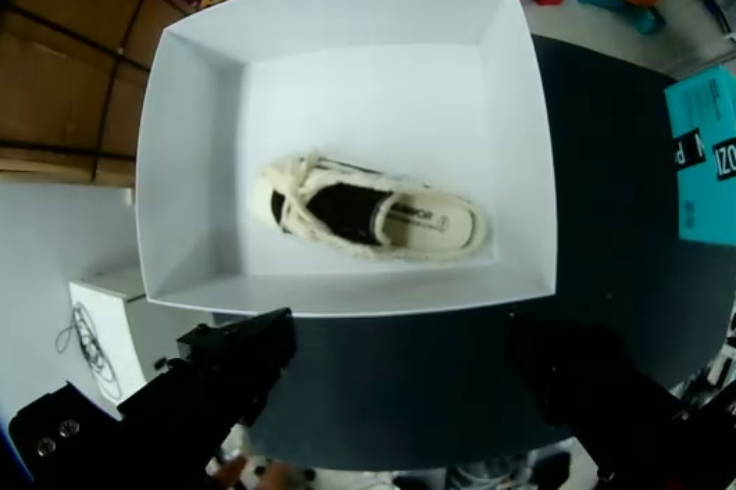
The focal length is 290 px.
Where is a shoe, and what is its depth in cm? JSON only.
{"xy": [364, 211], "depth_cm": 27.5}
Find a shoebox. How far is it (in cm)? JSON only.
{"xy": [388, 71], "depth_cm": 33.9}
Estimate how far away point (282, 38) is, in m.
0.29
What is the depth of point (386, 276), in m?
0.32
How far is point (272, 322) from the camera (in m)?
0.09
